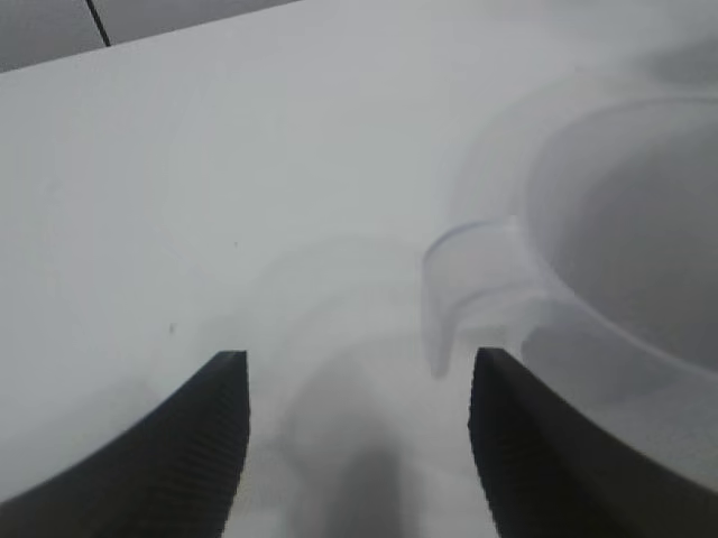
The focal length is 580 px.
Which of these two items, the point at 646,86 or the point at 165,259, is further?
the point at 646,86

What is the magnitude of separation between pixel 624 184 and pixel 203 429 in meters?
0.195

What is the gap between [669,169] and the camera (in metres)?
0.233

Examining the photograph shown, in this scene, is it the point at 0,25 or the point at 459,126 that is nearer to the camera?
the point at 459,126

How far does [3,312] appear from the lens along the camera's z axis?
0.210 metres

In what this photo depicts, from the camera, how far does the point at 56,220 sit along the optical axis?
0.246m

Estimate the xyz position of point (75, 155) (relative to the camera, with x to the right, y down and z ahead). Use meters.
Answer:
(-0.139, -0.048, 0.280)

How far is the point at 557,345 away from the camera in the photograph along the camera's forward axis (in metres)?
0.181

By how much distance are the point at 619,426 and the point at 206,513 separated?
12.5 centimetres

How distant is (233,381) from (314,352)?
0.077m

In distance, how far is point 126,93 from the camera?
12.53 inches

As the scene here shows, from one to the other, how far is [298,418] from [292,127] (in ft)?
0.521

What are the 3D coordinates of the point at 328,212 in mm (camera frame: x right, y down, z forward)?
(-15, -17, 234)

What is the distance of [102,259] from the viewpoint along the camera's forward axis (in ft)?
0.743

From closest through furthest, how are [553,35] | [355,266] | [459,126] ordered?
[355,266], [459,126], [553,35]

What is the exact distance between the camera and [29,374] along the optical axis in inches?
7.43

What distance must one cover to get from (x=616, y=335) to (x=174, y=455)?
0.145 meters

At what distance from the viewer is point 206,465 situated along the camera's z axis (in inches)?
3.72

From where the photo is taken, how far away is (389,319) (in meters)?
0.192

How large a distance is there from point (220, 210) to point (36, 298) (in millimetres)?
75

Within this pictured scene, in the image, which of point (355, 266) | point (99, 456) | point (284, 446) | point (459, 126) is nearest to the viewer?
point (99, 456)

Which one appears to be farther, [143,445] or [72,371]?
[72,371]

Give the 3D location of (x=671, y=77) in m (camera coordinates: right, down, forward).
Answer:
(0.148, -0.086, 0.283)
